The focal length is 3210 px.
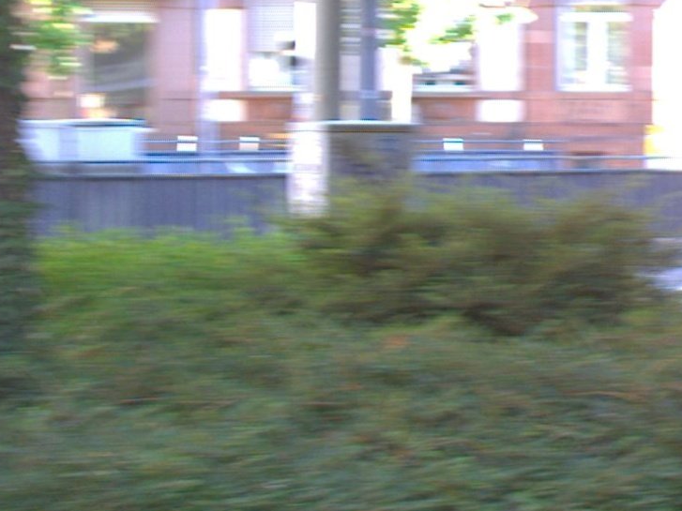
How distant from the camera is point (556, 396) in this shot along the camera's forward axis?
9.96m

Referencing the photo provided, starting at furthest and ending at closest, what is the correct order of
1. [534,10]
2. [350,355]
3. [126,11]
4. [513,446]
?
[126,11]
[534,10]
[350,355]
[513,446]

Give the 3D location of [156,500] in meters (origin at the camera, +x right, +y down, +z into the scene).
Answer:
(-0.50, 0.65, 8.74)

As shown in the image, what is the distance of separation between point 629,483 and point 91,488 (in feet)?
5.01

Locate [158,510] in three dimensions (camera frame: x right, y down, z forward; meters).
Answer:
(-0.49, 0.68, 8.68)

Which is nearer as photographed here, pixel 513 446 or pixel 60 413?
pixel 513 446

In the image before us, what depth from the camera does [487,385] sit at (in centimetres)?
1013

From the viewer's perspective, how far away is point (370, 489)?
9.09 m

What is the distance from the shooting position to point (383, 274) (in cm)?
1388

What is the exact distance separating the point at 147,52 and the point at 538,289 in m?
60.9

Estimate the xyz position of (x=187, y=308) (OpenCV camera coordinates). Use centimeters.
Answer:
(-60, 20, 1267)

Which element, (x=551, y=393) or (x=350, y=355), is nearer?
(x=551, y=393)

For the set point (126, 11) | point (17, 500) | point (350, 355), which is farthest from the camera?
point (126, 11)

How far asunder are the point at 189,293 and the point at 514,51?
51123 mm

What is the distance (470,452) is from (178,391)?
4.64 feet

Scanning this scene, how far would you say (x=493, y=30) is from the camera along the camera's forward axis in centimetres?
6003

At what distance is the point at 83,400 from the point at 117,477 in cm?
131

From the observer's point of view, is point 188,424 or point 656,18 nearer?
point 188,424

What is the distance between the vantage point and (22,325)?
10.9 m

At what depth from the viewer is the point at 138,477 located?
28.8 ft

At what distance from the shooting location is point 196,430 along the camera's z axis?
9.79 m

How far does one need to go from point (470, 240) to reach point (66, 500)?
209 inches

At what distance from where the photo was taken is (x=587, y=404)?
32.5ft
